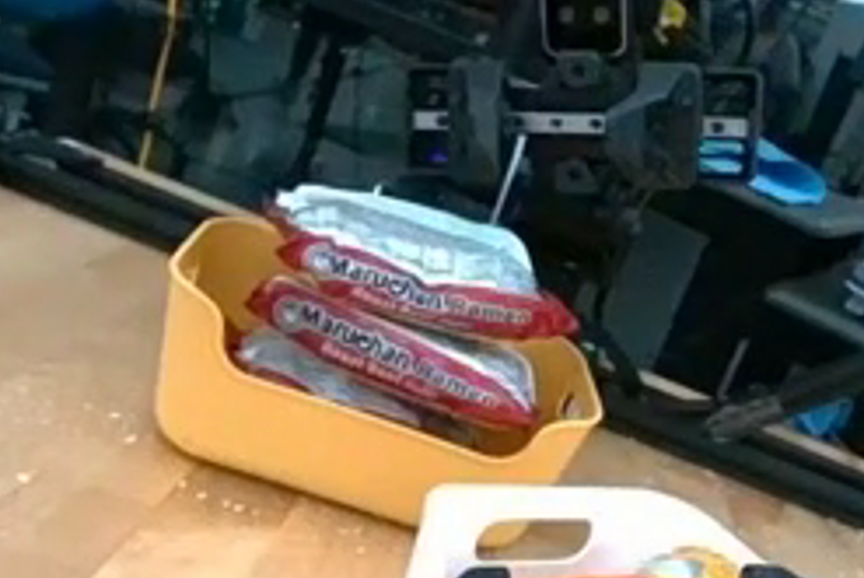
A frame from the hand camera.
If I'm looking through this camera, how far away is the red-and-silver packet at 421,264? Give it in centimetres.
50.0

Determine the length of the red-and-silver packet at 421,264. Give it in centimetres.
13.0

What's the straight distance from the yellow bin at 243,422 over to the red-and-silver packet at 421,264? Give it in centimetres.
10.4

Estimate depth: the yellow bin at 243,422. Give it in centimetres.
49.5

